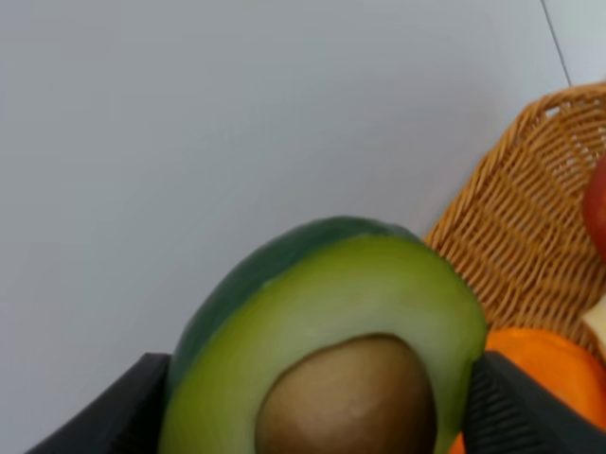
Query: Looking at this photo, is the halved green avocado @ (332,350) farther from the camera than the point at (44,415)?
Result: No.
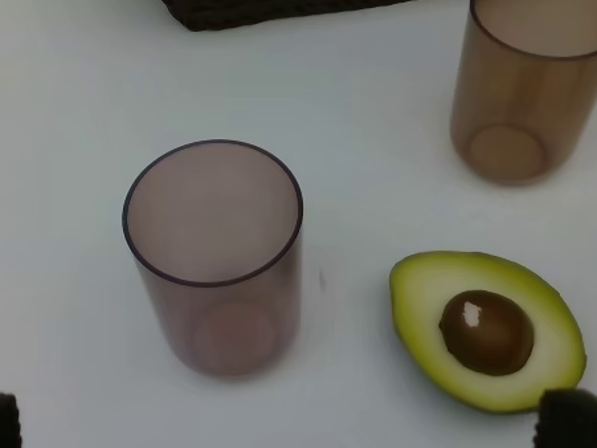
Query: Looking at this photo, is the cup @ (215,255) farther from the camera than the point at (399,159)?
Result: No.
